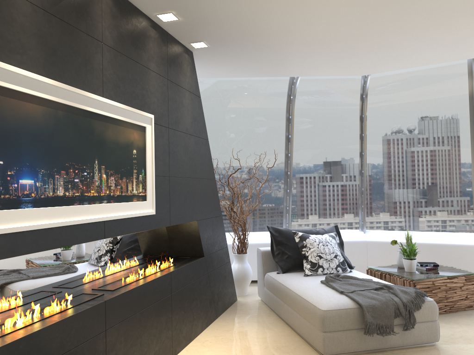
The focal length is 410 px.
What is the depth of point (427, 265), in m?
5.147
